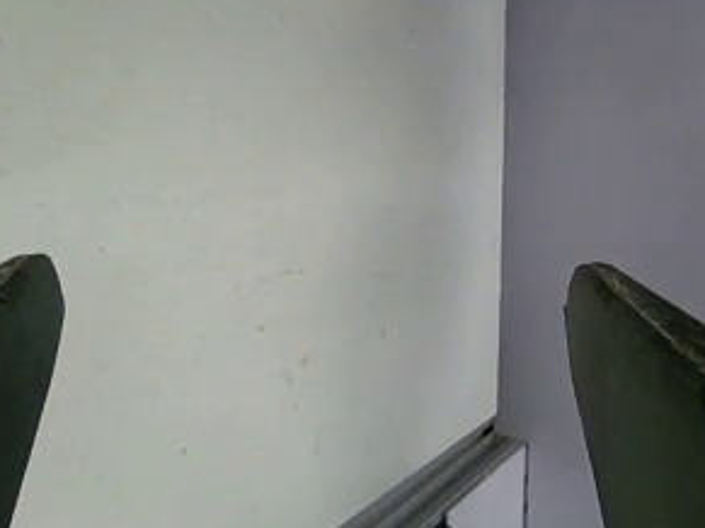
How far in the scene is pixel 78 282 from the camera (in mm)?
358

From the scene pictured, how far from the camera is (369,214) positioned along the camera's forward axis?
1.899 ft

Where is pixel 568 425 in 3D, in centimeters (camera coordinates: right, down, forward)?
(19.1, 14.1, 86.1)

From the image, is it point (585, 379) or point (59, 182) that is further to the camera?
point (59, 182)

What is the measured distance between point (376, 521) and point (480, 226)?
25.6 cm

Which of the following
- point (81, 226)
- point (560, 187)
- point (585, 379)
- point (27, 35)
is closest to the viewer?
point (585, 379)

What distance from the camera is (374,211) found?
0.582m

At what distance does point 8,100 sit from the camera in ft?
1.051

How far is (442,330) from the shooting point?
0.699 meters

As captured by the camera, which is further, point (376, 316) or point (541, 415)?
point (541, 415)

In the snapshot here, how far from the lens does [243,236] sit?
1.499ft

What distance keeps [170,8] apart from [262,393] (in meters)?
0.198

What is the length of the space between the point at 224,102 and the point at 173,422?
5.68 inches

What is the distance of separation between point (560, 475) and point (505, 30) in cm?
39.8

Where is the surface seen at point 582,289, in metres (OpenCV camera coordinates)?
(0.034, 0.004, 0.142)

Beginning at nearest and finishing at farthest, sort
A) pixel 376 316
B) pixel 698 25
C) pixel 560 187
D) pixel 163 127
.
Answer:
1. pixel 163 127
2. pixel 376 316
3. pixel 698 25
4. pixel 560 187

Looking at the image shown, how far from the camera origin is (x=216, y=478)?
452mm

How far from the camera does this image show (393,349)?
62.3cm

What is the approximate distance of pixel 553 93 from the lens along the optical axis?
2.706ft

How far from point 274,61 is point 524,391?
0.494 metres

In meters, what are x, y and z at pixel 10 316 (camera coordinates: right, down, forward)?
(-0.047, 0.007, 0.130)

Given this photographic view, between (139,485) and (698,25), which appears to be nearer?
(139,485)
